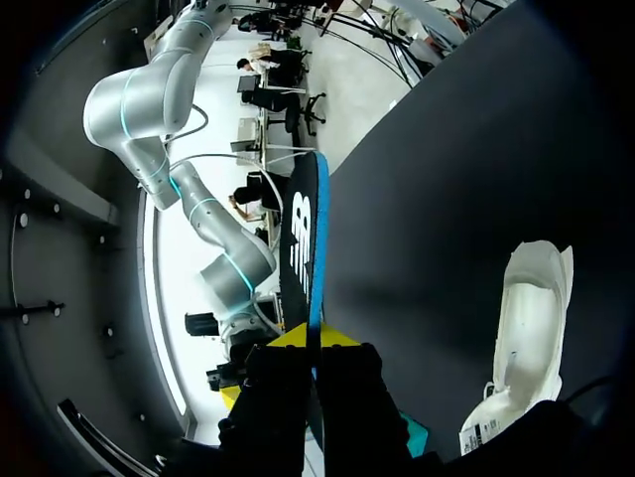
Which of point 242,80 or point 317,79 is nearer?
point 317,79

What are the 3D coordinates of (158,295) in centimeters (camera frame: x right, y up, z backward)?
(-236.3, -77.6, -243.0)

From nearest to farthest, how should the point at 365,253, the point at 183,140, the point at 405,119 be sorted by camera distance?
the point at 405,119 → the point at 365,253 → the point at 183,140

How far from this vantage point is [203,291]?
34.5cm

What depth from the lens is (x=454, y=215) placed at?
10.36 inches

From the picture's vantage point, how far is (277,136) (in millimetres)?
3342

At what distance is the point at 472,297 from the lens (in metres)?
0.235

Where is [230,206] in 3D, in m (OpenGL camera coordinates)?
(-1.290, 0.571, -2.968)

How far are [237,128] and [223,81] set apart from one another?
143.7 cm

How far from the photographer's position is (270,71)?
296.2cm

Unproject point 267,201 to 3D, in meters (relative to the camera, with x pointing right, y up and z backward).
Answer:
(-0.510, 0.450, -2.147)

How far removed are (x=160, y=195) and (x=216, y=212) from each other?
203 mm

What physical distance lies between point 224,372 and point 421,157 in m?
0.438

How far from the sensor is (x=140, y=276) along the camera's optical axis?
2.113m

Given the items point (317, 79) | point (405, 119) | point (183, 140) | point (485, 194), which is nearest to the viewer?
point (485, 194)

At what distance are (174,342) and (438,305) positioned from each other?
11.478 feet

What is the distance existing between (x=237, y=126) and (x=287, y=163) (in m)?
1.178

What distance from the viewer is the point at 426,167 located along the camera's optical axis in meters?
0.304

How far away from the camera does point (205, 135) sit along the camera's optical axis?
9.616ft

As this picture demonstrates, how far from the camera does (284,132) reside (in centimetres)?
339.1

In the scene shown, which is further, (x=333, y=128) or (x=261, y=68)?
(x=261, y=68)

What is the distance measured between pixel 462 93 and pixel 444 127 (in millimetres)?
70

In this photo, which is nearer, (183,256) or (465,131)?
(465,131)
